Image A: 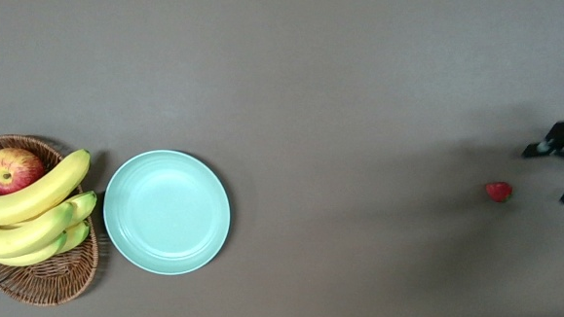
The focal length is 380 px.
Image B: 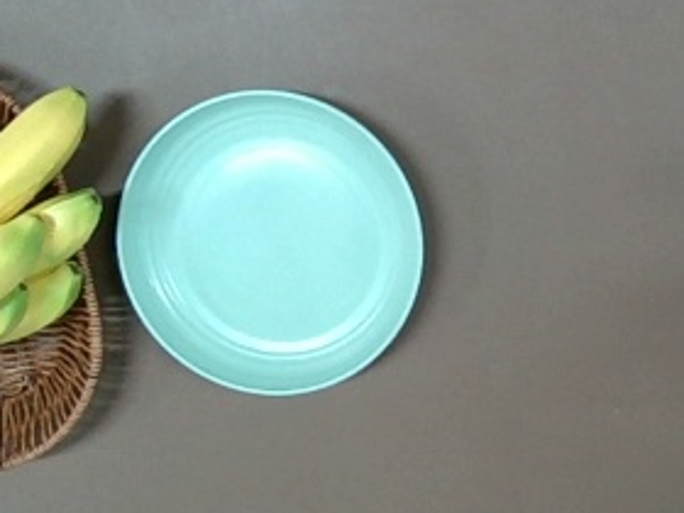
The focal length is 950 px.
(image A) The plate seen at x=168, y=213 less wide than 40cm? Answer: yes
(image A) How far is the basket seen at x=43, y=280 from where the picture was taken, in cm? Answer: 62.8
